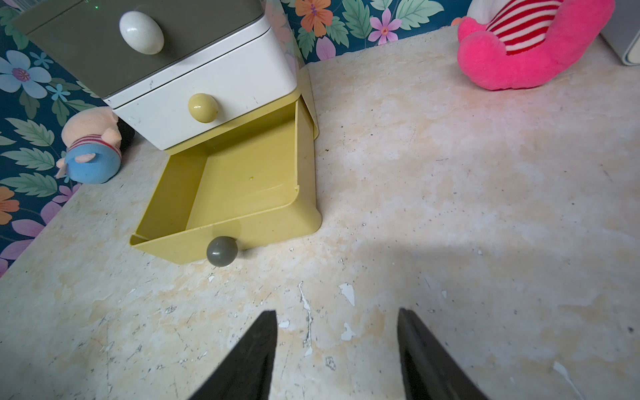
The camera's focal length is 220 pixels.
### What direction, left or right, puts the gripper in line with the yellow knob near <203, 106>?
Going by the photo, left.

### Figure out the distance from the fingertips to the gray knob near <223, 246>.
Close to 6.6 inches.

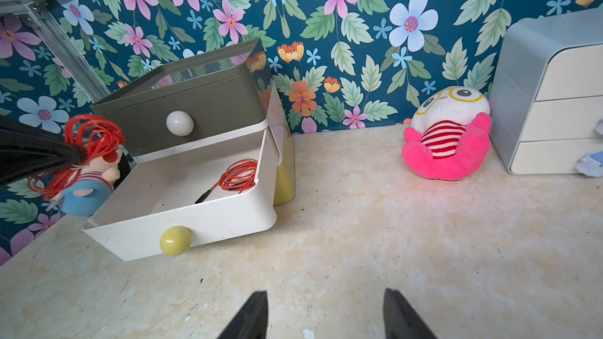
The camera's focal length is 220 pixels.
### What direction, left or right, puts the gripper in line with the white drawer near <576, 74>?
Going by the photo, right.

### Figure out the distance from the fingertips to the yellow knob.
Close to 7.8 inches.

